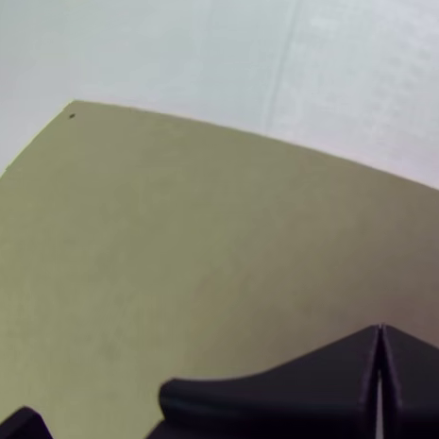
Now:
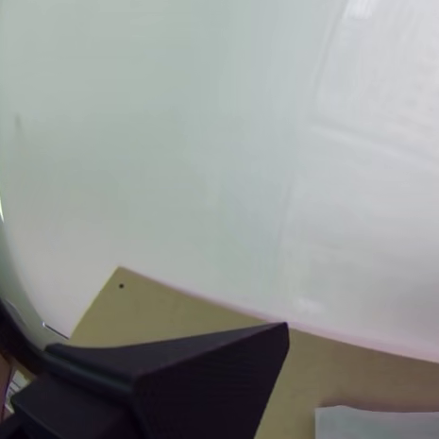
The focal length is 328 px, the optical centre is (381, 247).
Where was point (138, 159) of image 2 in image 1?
out of view
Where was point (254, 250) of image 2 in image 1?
[251, 27]
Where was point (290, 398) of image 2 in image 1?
[286, 229]
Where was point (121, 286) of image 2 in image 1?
[71, 116]
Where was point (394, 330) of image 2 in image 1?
[436, 157]
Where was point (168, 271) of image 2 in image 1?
[132, 88]
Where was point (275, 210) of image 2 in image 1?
out of view
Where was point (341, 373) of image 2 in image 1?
[366, 200]
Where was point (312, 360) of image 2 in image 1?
[324, 180]
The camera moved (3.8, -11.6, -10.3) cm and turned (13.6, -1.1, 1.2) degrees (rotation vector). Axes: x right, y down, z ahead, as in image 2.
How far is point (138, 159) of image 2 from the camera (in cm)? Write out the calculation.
In image 1: out of view, so can't triangulate
Estimated depth ~ 25.4 cm
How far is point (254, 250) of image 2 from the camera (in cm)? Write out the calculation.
In image 1: (251, 27)
Lens distortion: too large to triangulate
Estimated depth ~ 32.3 cm
